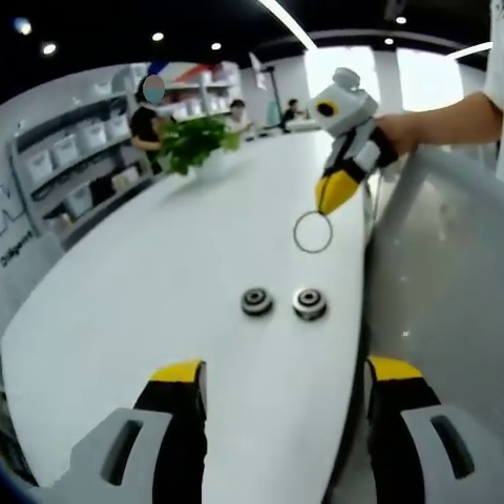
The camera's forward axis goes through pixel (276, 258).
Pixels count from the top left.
Estimate the camera-relative 3D coordinates of the plant. Units: mm. Axes: x right, y down, z forward.
(-353, -441, 704)
Hey, could you tell me where the small round metal wheel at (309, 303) sits relative to the gripper camera? Give me x, y, z in mm, with the axes defined as x right, y down, z forward.
(34, 55, 267)
